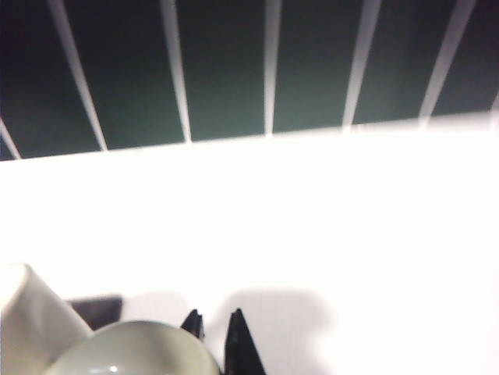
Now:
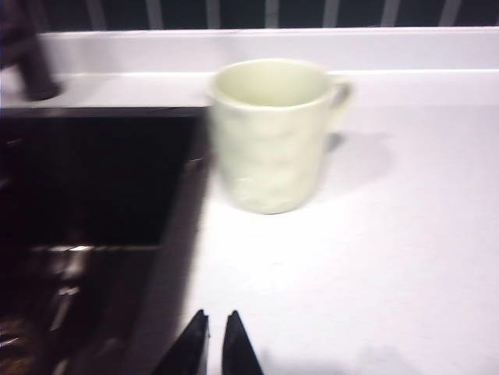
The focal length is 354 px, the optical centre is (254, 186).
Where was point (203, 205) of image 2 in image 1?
out of view
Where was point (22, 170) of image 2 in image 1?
out of view
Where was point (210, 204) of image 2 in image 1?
out of view
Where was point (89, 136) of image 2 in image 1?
out of view
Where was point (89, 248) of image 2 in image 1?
out of view
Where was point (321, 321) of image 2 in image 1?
out of view
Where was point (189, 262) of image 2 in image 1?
out of view
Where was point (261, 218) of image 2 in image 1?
out of view
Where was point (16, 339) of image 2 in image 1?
out of view
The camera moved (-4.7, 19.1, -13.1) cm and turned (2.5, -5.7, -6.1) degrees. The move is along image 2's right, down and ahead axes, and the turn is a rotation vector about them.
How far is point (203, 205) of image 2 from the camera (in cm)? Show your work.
Match in image 1: out of view, so can't triangulate
Estimated depth ≈ 28.9 cm
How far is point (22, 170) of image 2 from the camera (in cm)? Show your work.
Match in image 1: out of view, so can't triangulate
Estimated depth ≈ 42.9 cm
